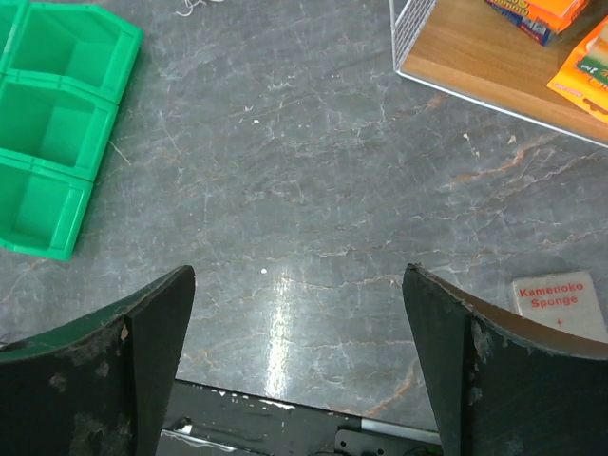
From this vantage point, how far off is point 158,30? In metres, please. Point 158,30 sits about 0.586 m away.
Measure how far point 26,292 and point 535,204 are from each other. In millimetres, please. I get 722 mm.
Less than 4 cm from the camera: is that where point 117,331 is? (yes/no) No.
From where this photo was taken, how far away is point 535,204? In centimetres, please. Depth: 39.0 cm.
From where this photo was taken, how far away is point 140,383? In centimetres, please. Depth: 9.9 cm.
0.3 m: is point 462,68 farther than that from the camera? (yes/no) Yes.
